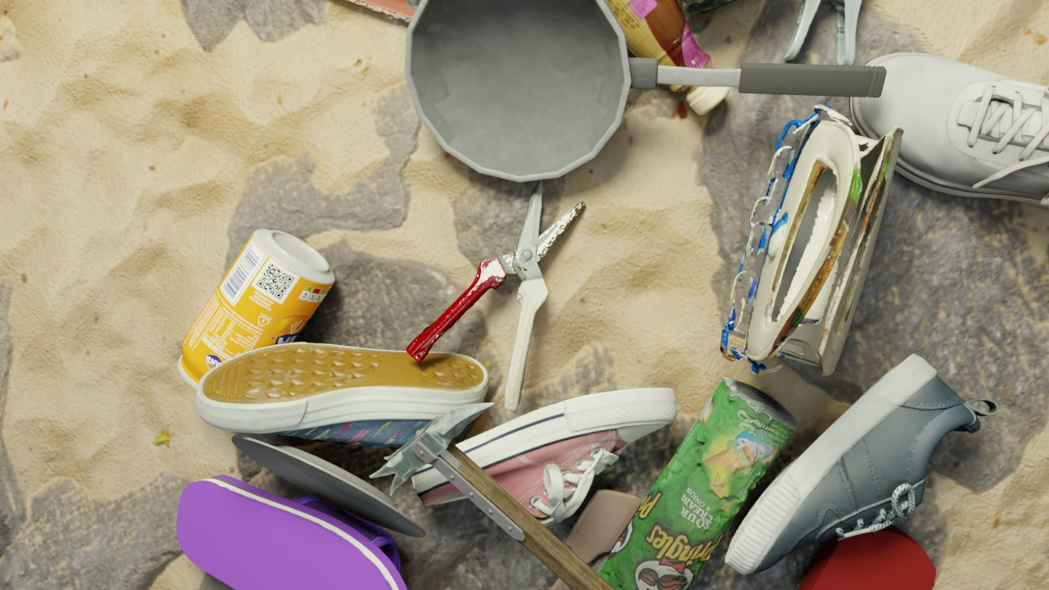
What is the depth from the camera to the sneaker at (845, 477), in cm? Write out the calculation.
Opposite edges: (739, 573), (945, 382)
Real span across the view ≈ 22.3 cm
Span in pixels = √((945 − 739)² + (573 − 382)²) = 281 px
Focal length ≈ 750 px
Depth = focal length × real span / span in pixels = 750 × 22.3 / 281 = 59.5 cm
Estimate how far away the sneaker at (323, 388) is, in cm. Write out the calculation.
Opposite edges: (202, 378), (484, 399)
Real span across the view ≈ 23.9 cm
Span in pixels = √((484 − 202)² + (399 − 378)²) = 283 px
Depth = focal length × real span / span in pixels = 750 × 23.9 / 283 = 63.3 cm
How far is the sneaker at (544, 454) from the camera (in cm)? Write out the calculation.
Opposite edges: (423, 503), (674, 394)
Real span across the view ≈ 22.9 cm
Span in pixels = √((674 − 423)² + (503 − 394)²) = 274 px
Depth = focal length × real span / span in pixels = 750 × 22.9 / 274 = 62.7 cm
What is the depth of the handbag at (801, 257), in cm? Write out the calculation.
Opposite edges: (832, 108), (758, 373)
Real span across the view ≈ 19.5 cm
Span in pixels = √((832 − 758)² + (373 − 108)²) = 275 px
Depth = focal length × real span / span in pixels = 750 × 19.5 / 275 = 53.2 cm
